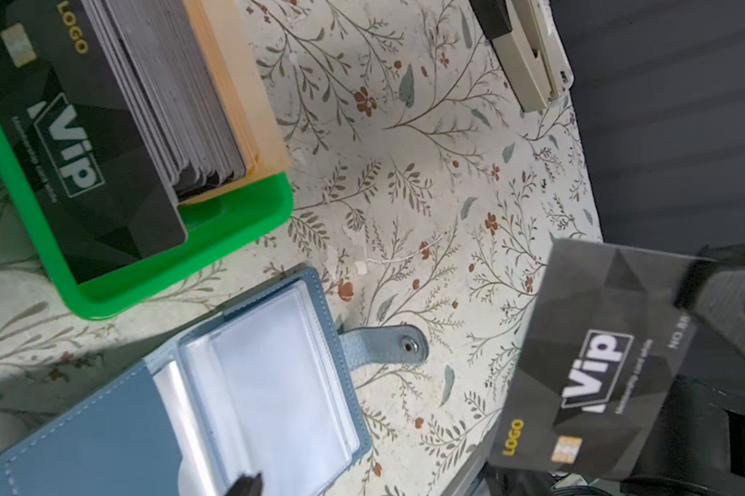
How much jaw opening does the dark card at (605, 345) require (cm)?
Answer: 5.2
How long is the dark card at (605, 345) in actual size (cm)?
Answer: 8.0
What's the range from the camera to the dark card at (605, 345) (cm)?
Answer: 15.6
